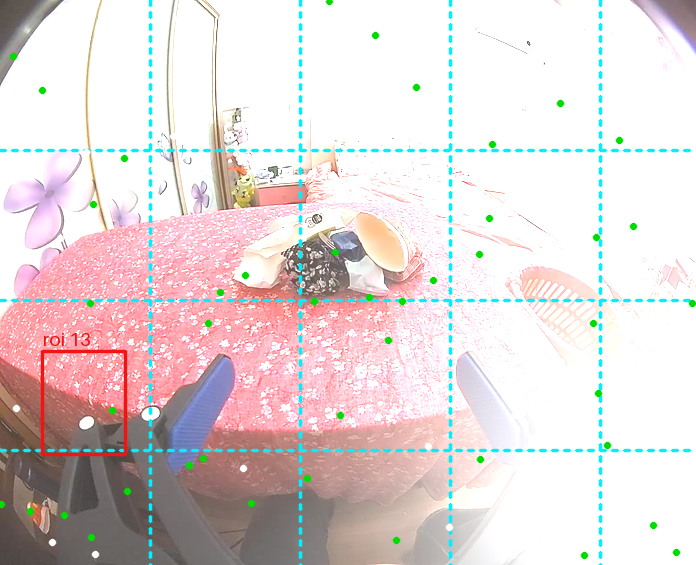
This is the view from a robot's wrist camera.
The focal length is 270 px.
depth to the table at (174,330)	28.0 cm
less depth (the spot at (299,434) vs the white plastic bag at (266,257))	The spot at (299,434)
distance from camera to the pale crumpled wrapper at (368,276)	32.9 cm
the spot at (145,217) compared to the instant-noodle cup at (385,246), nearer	The instant-noodle cup at (385,246)
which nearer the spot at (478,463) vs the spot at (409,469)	The spot at (409,469)
